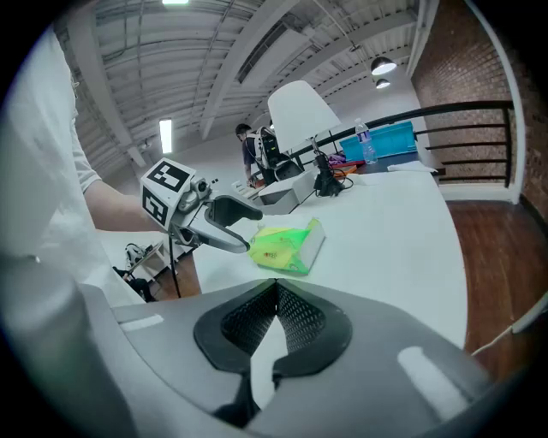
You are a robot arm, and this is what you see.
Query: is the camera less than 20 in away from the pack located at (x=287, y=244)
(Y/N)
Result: Y
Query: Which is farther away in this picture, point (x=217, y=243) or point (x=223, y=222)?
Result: point (x=223, y=222)
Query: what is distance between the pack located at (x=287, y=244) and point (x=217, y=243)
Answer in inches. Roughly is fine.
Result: 4 in
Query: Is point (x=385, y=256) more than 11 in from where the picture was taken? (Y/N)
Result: N
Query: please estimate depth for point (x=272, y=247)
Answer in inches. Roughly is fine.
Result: 8 in
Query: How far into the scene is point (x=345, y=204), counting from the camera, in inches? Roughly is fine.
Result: 13 in
